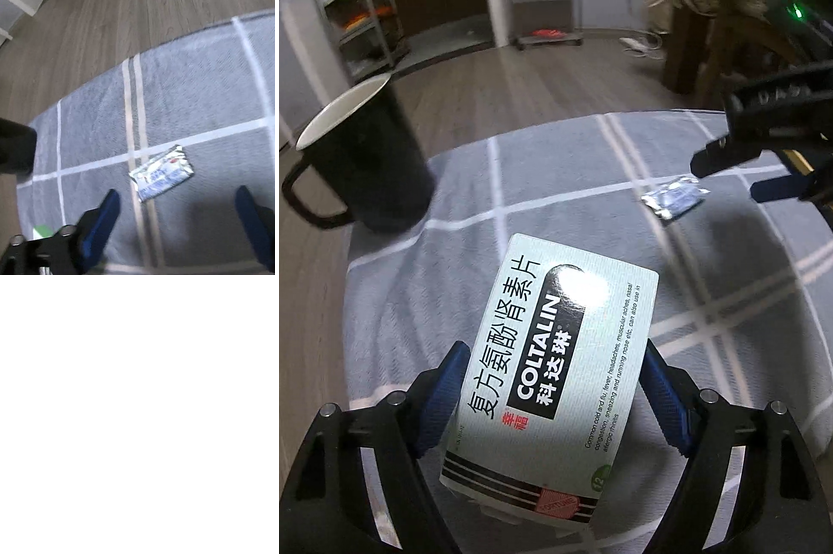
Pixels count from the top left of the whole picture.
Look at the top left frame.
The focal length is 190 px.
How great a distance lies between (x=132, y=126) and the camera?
0.637 ft

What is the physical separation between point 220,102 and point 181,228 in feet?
0.382

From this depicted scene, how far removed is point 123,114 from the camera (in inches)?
7.98

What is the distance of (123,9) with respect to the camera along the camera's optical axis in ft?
2.031

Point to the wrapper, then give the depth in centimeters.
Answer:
(161, 173), 16.1 centimeters

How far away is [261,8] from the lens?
35.9 cm

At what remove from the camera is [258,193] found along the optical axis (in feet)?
0.408

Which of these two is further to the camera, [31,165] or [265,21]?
[31,165]

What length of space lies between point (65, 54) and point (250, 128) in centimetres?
80.4

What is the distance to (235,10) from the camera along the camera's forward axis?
39.7 centimetres

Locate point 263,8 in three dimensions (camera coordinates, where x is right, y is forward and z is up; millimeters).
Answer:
(319, 357, 366)

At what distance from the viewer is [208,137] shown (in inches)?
6.05

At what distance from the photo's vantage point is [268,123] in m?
0.129

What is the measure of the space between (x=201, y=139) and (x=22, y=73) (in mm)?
1191

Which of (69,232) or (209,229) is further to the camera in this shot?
(209,229)

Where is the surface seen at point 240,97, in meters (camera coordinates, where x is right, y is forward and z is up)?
(0.086, 0.145, 0.035)

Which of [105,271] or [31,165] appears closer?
[105,271]

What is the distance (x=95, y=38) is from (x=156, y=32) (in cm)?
26.6
